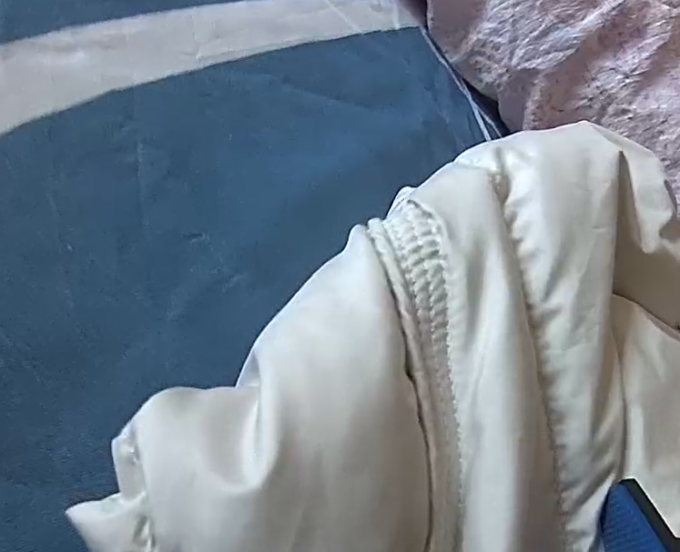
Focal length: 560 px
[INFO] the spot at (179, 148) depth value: 16.6 cm
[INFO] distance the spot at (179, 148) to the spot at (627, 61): 31.5 cm
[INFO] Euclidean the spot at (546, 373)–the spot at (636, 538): 3.8 cm
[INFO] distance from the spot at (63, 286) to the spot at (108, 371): 2.3 cm
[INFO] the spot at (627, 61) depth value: 33.2 cm
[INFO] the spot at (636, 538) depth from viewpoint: 8.5 cm
